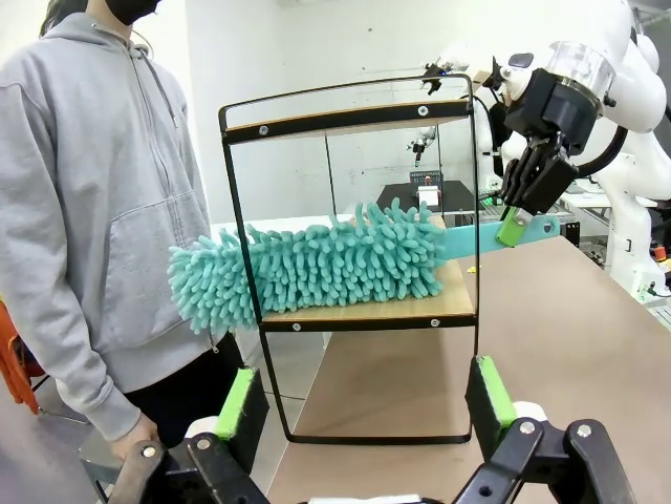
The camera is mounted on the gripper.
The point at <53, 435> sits 1.42 m from the camera.
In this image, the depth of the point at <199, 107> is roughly 1.77 m.
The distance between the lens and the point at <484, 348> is 0.54 m.
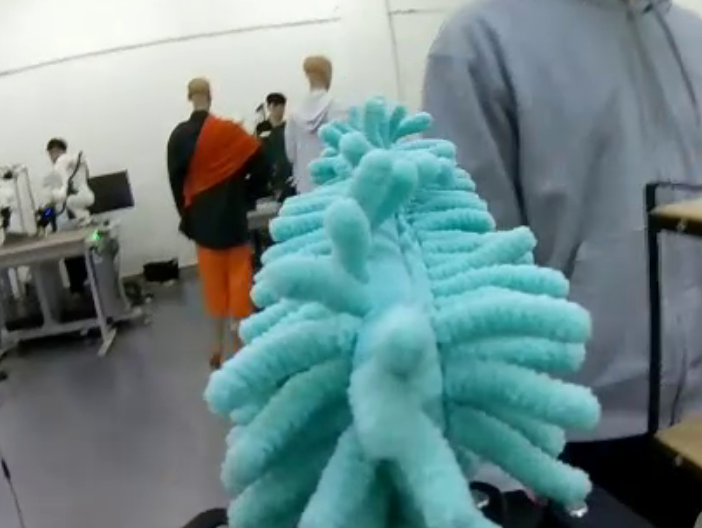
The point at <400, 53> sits 6.12 m from the camera.
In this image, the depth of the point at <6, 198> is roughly 4.63 m.
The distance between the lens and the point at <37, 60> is 5.46 m.
